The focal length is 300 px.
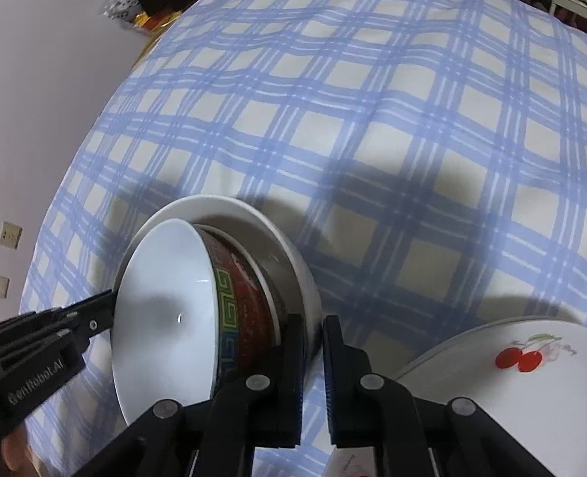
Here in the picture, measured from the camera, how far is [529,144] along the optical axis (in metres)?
0.140

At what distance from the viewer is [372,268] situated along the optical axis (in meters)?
0.155

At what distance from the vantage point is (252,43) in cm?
23.8

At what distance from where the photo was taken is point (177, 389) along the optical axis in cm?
13.9

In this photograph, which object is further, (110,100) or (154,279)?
(110,100)

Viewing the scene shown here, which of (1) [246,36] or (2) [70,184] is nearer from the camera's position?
(1) [246,36]

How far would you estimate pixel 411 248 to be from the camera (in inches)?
5.93

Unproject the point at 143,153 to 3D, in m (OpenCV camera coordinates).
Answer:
(-0.137, -0.078, 0.239)

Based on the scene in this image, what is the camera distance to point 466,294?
5.37 inches

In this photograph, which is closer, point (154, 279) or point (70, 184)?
point (154, 279)

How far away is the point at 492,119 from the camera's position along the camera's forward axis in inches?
5.91

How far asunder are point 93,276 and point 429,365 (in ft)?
0.883

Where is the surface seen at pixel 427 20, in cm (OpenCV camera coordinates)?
(11.2, -19.0, 18.6)

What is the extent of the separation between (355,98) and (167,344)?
0.193m

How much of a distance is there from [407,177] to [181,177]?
0.159m

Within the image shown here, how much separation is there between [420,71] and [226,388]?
0.706 feet

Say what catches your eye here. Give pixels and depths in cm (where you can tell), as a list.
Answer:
- larger white outer bowl [294,276]
- red patterned bowl [243,310]: 10.7 cm
- white cherry-print plate [532,387]: 10.4 cm
- white inner bowl [164,310]: 15.1 cm

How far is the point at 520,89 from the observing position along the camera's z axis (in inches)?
5.90
